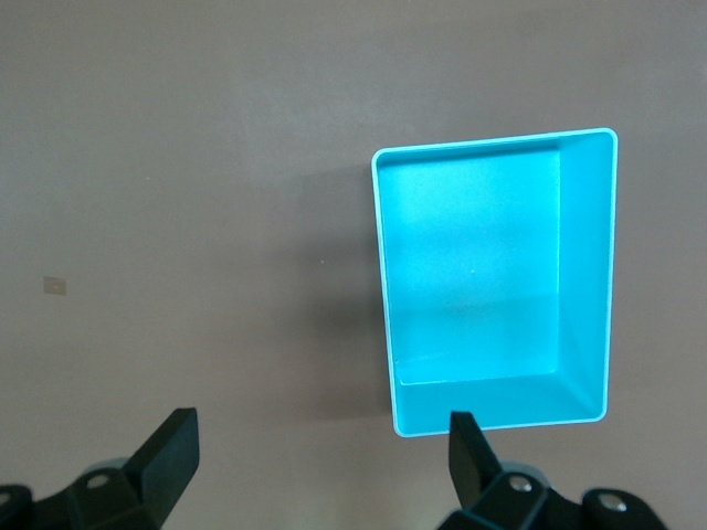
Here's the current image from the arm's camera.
Distance and direction, both horizontal and vertical, from the gripper's aim to the teal bin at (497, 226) (mm)? Format: JSON Count left and down as positive.
=> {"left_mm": -190, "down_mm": -66}
How far forward, along the gripper's axis, is the teal bin from the tips of the jaws (mm)? Format: JSON
=> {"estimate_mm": 376}
